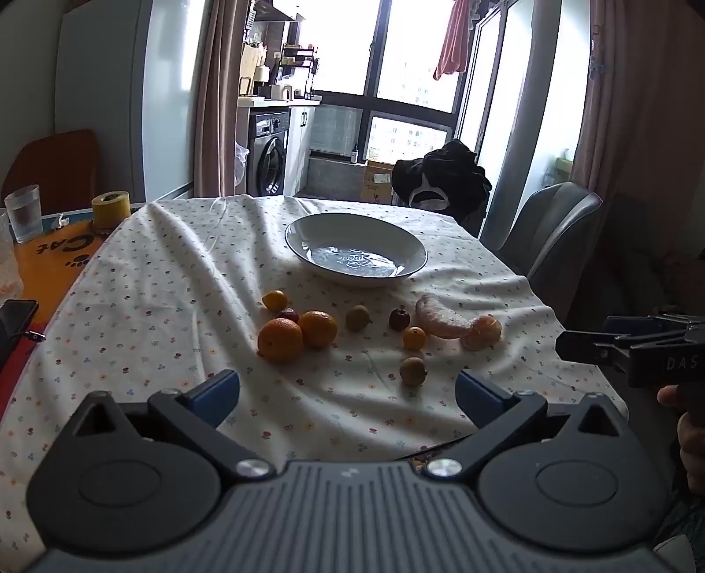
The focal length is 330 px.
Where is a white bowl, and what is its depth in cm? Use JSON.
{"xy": [351, 249], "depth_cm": 51.9}
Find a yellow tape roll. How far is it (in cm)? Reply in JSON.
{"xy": [111, 207], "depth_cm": 47.8}
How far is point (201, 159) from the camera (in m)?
1.216
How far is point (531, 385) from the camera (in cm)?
32.8
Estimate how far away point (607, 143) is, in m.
0.917
